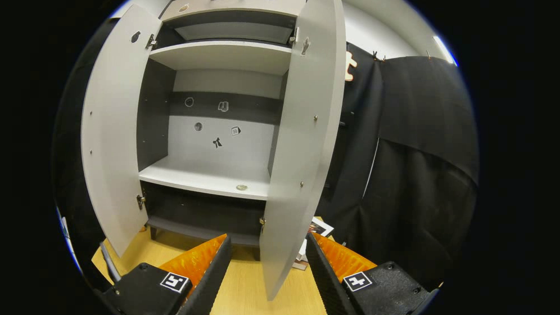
<question>For this image, determine the depth of the spot at pixel column 203, row 215. Roughly is fine.</question>
<answer>566 mm</answer>
<question>Need depth of the spot at pixel column 158, row 258 from the camera. Roughly is fine.</question>
<answer>379 mm</answer>
<question>Length of the straight line joining the spot at pixel column 348, row 277 and the spot at pixel column 150, row 90? Roughly is fine.</question>
<answer>688 mm</answer>
<question>Next: the spot at pixel column 213, row 212 or the spot at pixel column 348, row 277, which is closer to the camera?</question>
<answer>The spot at pixel column 348, row 277</answer>
<question>Estimate the distance between the camera and the spot at pixel column 178, row 194. Roughly is fine.</question>
<answer>627 mm</answer>
<question>Please tell me the depth of the spot at pixel column 354, row 230 as seen from the camera. Roughly is fine.</question>
<answer>1117 mm</answer>
